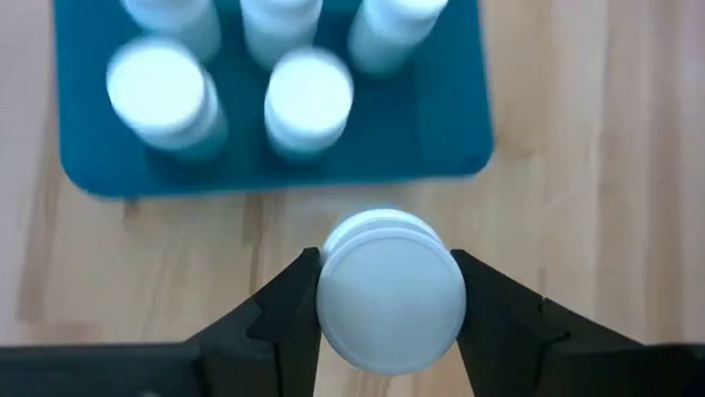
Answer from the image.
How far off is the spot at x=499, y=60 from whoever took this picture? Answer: Around 269 millimeters.
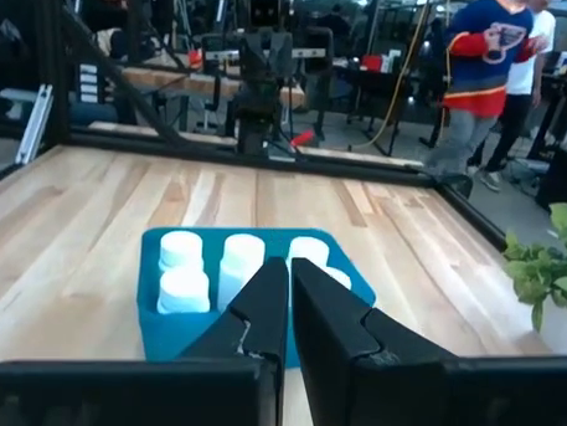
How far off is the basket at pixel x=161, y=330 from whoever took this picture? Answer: Around 276 millimeters.
